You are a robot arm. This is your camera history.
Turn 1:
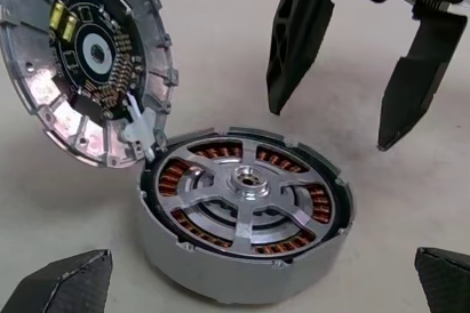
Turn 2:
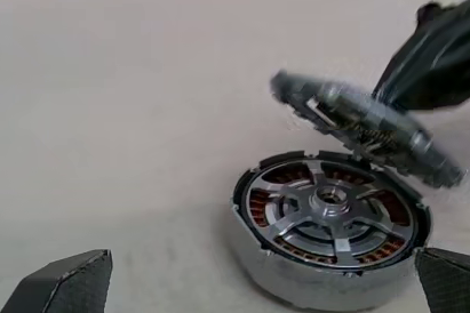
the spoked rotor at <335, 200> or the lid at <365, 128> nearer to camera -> the lid
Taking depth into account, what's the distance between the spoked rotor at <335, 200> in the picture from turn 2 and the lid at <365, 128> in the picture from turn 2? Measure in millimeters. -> 36 mm
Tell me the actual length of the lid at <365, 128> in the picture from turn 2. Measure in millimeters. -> 82 mm
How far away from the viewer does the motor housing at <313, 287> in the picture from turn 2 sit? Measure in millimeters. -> 165 mm
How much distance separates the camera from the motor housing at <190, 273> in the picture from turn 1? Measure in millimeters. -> 166 mm
